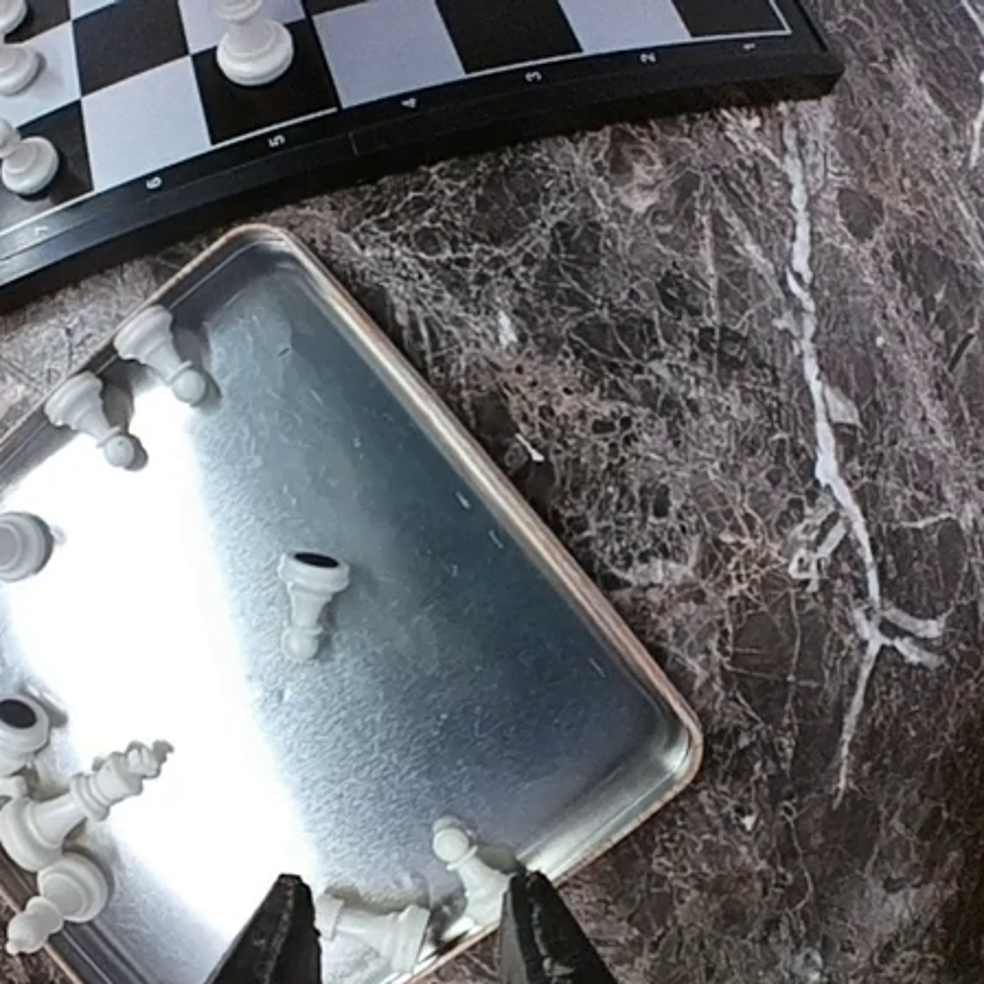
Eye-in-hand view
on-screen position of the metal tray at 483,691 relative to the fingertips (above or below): Above
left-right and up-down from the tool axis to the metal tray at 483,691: Right by 17 mm / down by 21 mm
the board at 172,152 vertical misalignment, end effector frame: Up by 100 mm
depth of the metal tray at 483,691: 172 mm
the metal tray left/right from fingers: Right by 17 mm
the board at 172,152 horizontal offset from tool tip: Left by 59 mm
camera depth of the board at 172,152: 163 mm
